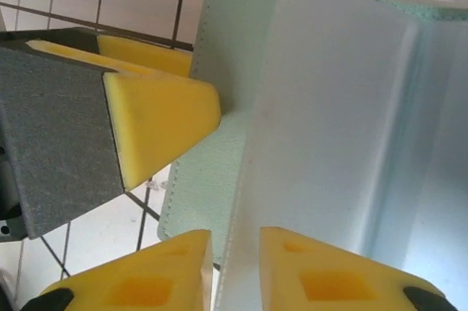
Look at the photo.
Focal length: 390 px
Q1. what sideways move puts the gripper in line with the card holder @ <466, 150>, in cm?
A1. Right: 6.9 cm

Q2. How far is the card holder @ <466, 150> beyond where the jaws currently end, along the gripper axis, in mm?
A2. 29 mm

